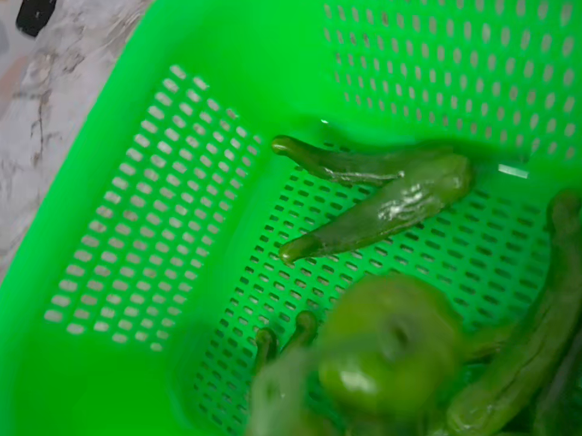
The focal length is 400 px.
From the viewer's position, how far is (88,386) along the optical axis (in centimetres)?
19.7

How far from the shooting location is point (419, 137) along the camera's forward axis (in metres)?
0.22

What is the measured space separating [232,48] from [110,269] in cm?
11.9

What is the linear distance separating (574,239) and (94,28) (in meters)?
0.41

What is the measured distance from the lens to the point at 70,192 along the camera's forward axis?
18.9cm

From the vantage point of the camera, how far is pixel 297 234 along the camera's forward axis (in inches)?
9.33

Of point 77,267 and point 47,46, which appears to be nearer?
point 77,267

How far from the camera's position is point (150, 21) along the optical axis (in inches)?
7.96

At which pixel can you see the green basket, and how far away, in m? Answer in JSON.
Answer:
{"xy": [115, 97], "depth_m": 0.196}

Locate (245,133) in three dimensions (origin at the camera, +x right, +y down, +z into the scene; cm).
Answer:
(-2.5, -4.3, 24.0)

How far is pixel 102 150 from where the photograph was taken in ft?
0.63

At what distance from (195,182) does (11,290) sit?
0.313ft

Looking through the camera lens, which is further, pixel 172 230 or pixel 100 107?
pixel 172 230

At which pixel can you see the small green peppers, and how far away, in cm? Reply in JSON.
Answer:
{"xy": [371, 208], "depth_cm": 20.7}

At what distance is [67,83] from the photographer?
38.9 centimetres

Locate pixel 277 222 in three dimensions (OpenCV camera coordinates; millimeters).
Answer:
(-7, 4, 244)

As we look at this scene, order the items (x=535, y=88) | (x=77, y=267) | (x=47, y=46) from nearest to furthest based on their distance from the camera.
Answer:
(x=535, y=88), (x=77, y=267), (x=47, y=46)

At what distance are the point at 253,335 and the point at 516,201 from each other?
152 mm

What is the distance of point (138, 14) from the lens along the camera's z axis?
1.242 feet
